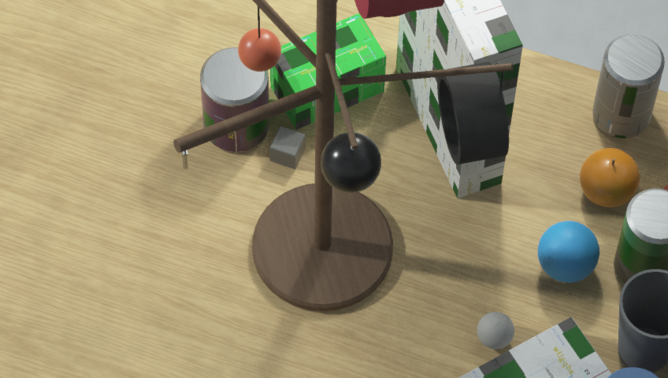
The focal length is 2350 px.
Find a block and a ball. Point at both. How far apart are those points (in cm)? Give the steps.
Block: at (287, 147), depth ≈ 259.4 cm
Ball: at (495, 330), depth ≈ 248.1 cm
Gap across the image ≈ 29.5 cm
Depth gap = 259.4 - 248.1 = 11.3 cm
Total distance = sqrt(gap across the image^2 + depth gap^2) = sqrt(29.5^2 + 11.3^2) = 31.6 cm
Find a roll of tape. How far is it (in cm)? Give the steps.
Location: (473, 116)
Opposite edges: (467, 74), (481, 160)
Size in the image = sqrt((481 - 467)^2 + (160 - 74)^2) = 87 px
True size ≈ 8.4 cm
Distance from the camera = focal length * true size / size in the image = 2350 * 8.4 / 87 = 226.9 cm
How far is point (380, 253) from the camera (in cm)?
255.1
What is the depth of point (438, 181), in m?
2.611
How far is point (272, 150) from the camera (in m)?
2.596
